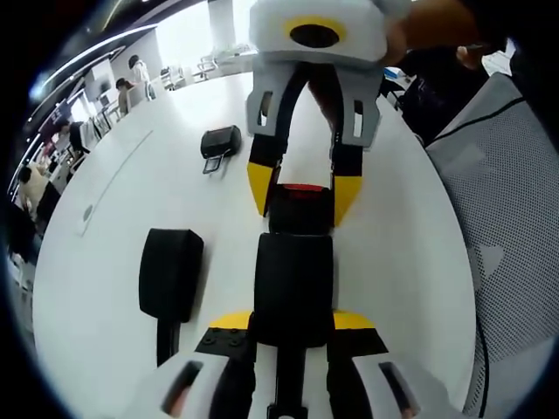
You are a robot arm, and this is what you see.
Input: Which is the more faraway one, the spot at pixel (138, 268) or the spot at pixel (348, 117)?
Output: the spot at pixel (138, 268)
Input: Of the two, the spot at pixel (430, 228) and the spot at pixel (433, 303), which is closest to the camera?
Output: the spot at pixel (433, 303)
Input: For this image, determine the depth of the spot at pixel (380, 217).
Output: 6.2 in
Input: So how far away from us is the spot at pixel (238, 150) in this picture?
Output: 8.5 in
Input: How far are the spot at pixel (433, 303) and the spot at pixel (348, 117) from each other?
Output: 6.5 in
Input: Estimate the distance between the camera and the spot at pixel (162, 217).
Output: 6.4 in
